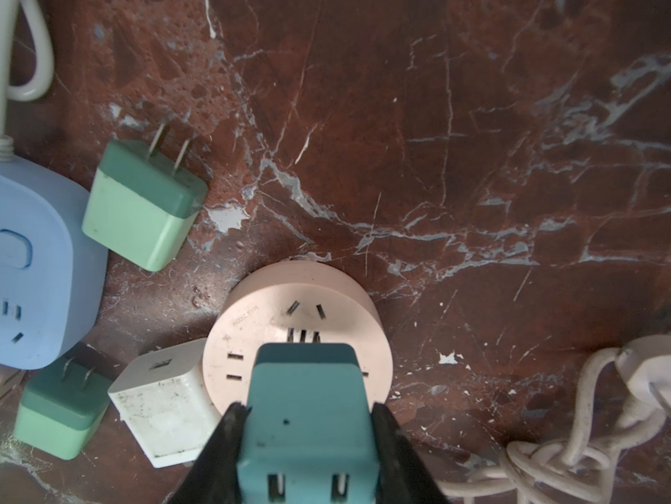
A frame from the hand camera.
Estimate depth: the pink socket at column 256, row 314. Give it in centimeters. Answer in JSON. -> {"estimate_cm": 13.6}
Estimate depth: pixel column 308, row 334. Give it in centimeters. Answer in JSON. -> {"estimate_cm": 14.2}
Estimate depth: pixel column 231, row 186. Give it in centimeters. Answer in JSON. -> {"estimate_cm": 14.4}
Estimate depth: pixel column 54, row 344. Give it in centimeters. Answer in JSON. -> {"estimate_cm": 13.0}
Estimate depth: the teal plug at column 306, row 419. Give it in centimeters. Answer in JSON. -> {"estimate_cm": 8.4}
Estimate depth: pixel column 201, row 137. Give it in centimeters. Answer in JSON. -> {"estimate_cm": 13.5}
